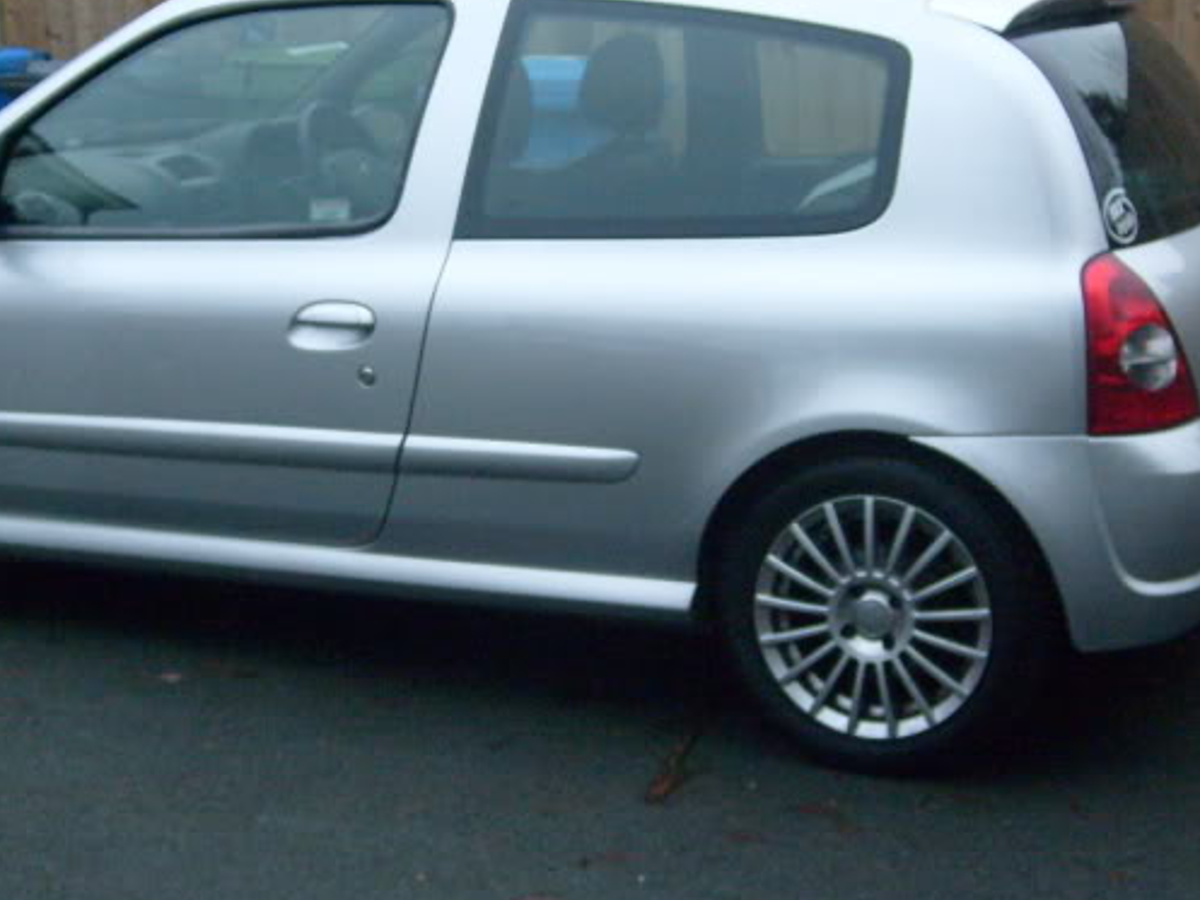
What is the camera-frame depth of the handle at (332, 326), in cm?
433.2
